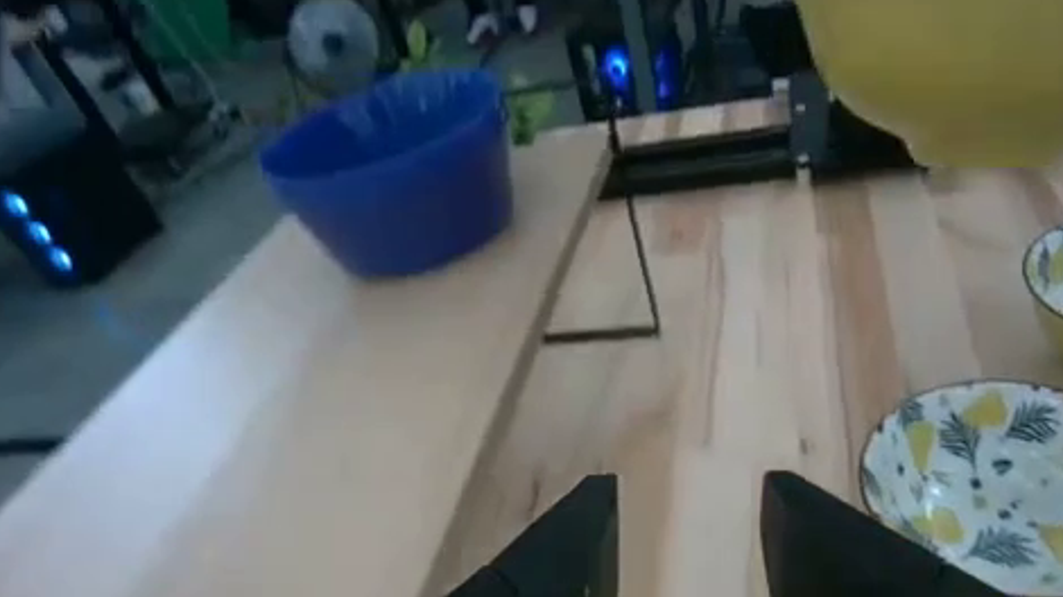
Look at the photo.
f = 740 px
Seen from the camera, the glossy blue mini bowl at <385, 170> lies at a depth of 305 mm.
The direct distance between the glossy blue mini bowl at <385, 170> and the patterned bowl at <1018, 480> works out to 322 mm.
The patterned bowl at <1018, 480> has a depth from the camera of 349 mm.
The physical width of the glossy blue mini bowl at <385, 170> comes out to 103 mm.
